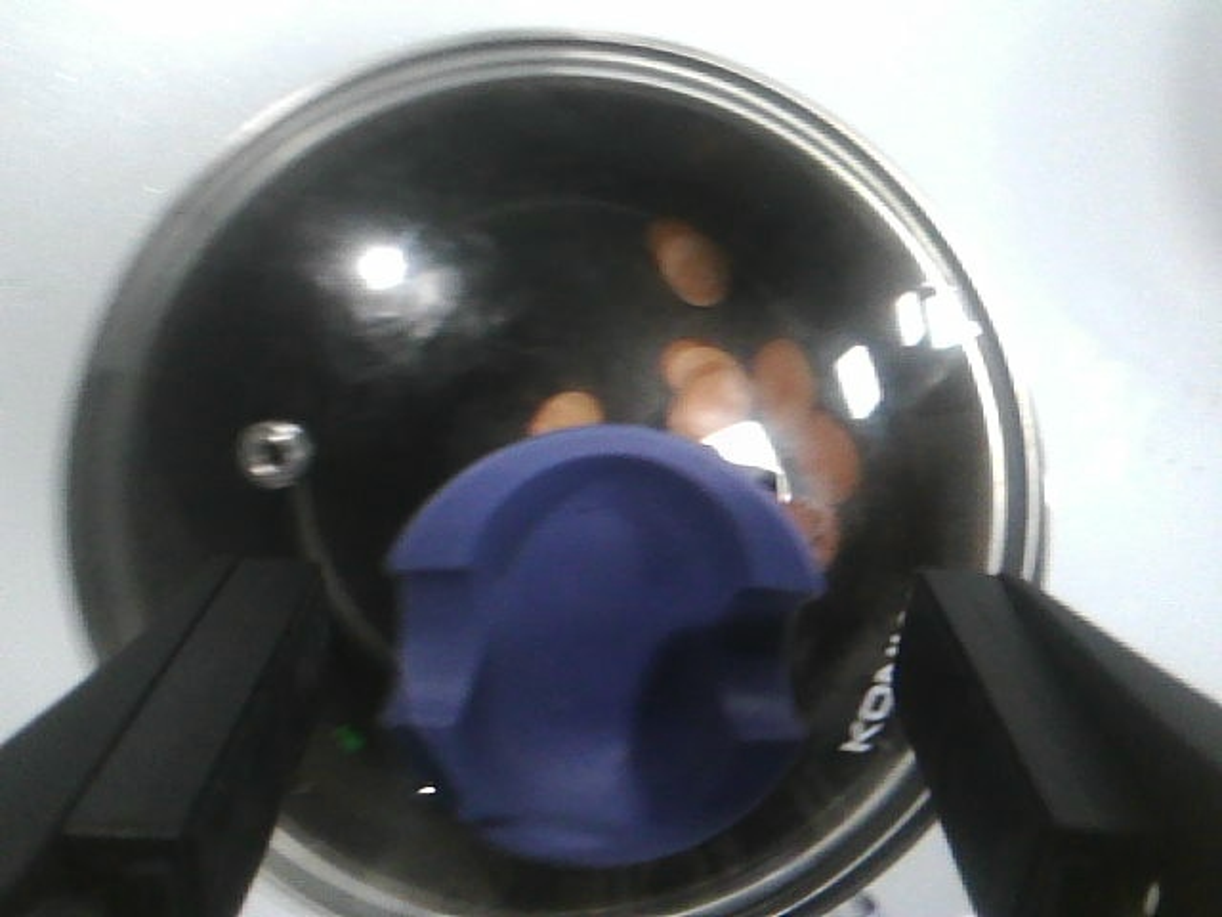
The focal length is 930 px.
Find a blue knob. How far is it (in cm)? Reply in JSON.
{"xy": [600, 587], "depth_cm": 12.2}
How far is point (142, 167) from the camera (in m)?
0.24
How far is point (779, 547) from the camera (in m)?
0.12
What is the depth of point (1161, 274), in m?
0.28
